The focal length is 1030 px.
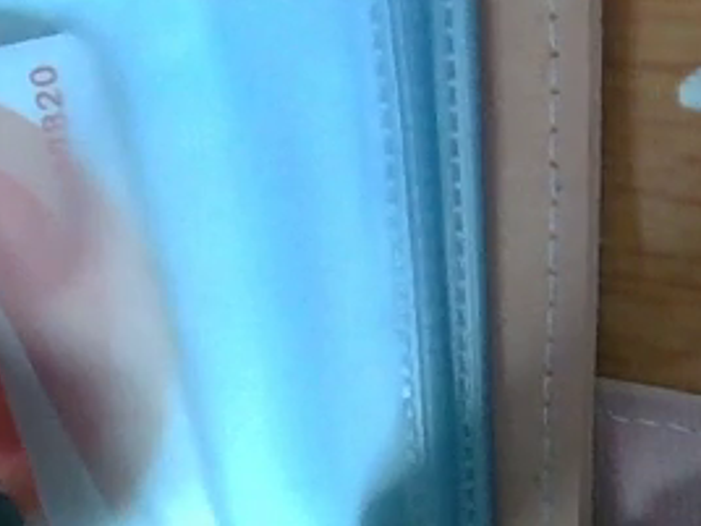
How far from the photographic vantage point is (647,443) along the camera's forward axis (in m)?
0.086

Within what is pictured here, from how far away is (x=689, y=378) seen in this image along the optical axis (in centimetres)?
8.5

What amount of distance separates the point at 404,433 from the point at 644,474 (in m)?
0.021

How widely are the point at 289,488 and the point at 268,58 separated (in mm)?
41

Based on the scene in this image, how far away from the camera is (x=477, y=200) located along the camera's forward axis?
0.277 ft

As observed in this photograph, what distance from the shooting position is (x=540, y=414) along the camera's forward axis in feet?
0.288

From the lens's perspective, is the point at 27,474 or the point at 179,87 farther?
the point at 27,474

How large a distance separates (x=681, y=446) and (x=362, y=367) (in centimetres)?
2.9

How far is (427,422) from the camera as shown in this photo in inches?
3.58

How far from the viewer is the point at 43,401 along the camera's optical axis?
11.3cm

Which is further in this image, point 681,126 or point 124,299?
point 124,299

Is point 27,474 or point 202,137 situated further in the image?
point 27,474

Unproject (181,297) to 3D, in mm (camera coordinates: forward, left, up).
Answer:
(100, 16, -3)

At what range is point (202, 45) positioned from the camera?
89 millimetres

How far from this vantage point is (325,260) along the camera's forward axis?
91mm

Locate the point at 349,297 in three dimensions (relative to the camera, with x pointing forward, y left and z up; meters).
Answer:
(0.091, 0.000, -0.003)

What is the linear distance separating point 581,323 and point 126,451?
0.051m

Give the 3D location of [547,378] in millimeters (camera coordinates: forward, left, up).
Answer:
(87, -17, -10)

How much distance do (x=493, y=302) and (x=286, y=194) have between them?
0.79 inches

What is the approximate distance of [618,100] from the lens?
0.082 meters
